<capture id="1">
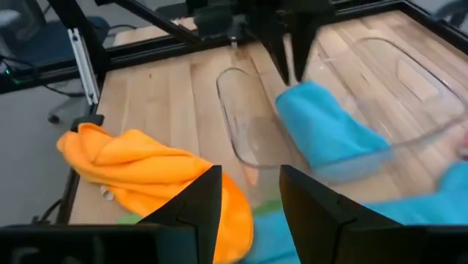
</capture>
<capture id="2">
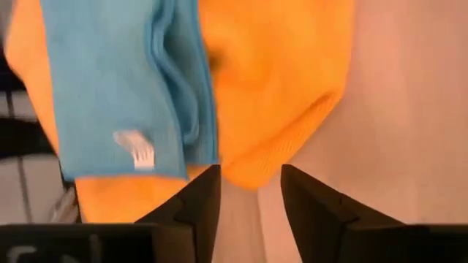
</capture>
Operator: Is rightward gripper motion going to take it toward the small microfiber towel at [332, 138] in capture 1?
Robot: Yep
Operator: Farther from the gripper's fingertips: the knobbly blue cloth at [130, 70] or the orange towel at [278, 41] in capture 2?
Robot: knobbly blue cloth
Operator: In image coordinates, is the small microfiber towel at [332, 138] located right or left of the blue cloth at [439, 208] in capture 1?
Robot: left
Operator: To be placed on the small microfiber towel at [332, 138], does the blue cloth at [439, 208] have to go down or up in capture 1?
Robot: up
